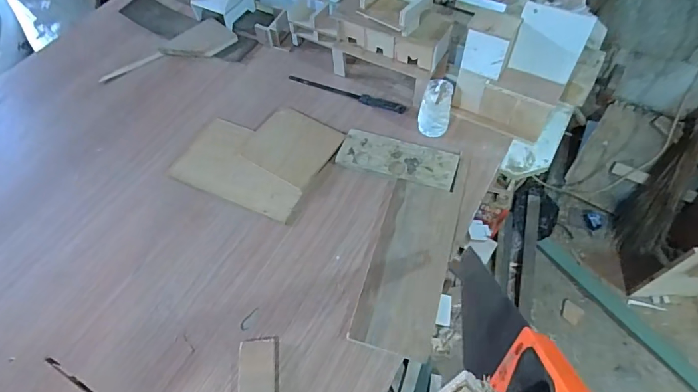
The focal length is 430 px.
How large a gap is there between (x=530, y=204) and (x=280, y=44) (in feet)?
3.515

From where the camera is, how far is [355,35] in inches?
37.39

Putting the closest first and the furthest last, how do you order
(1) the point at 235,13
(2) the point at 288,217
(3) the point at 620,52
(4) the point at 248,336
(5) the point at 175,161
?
(4) the point at 248,336 → (2) the point at 288,217 → (5) the point at 175,161 → (1) the point at 235,13 → (3) the point at 620,52

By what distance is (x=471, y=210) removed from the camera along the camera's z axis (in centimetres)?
82.3

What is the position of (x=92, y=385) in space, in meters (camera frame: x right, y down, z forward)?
(-0.410, 0.303, 0.689)

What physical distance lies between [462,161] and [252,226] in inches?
17.43

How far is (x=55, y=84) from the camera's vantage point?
3.658 ft

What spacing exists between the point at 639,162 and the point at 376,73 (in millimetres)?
1084

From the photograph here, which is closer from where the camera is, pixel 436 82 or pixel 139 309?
pixel 139 309

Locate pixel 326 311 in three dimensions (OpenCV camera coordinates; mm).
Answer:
(-39, 198, 734)

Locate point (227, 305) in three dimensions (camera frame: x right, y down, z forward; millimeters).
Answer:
(-211, 190, 747)

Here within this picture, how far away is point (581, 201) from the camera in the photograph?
1.630m

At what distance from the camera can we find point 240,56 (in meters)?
1.097

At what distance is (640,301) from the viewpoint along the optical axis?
1429 mm

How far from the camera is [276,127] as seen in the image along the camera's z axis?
3.117 feet

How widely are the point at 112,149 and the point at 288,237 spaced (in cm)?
47.1

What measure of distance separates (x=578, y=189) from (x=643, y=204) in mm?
212

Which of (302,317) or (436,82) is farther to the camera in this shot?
(436,82)

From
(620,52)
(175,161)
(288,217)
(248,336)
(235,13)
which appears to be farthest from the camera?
(620,52)

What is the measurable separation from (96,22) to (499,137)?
113.8cm

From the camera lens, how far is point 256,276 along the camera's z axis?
774 mm

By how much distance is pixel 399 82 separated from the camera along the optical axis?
40.39 inches
